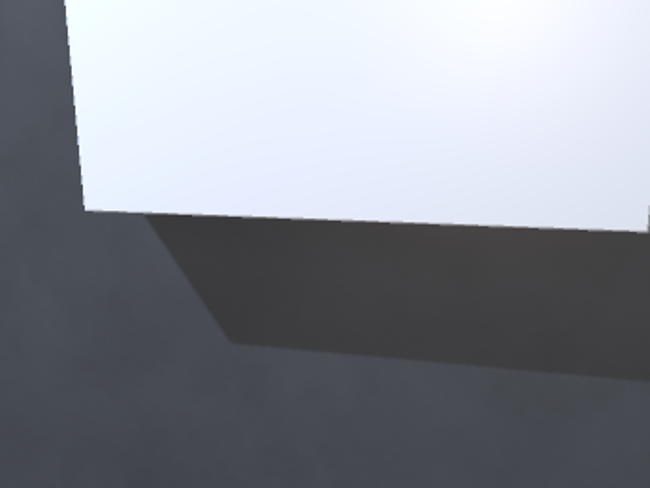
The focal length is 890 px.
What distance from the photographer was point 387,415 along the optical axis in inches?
17.79

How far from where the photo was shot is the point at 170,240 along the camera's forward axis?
462 mm

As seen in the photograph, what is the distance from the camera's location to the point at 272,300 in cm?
45.4

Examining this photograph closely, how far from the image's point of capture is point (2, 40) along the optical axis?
0.461 metres

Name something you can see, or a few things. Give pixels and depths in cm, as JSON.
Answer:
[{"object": "box", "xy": [370, 32], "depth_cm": 36.4}]

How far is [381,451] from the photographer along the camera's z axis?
1.501 feet

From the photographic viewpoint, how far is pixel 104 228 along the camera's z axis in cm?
47.1
